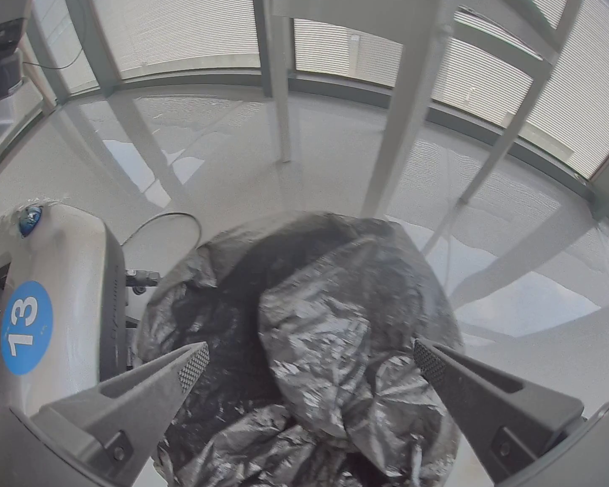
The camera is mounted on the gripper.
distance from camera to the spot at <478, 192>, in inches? 19.9 in
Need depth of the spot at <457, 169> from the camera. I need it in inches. 21.6 in
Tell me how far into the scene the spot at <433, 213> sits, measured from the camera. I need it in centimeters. 47.3 cm
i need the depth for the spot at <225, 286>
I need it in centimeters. 15.4 cm
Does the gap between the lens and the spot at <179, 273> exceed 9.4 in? No
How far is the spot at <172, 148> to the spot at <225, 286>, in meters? 0.676 m
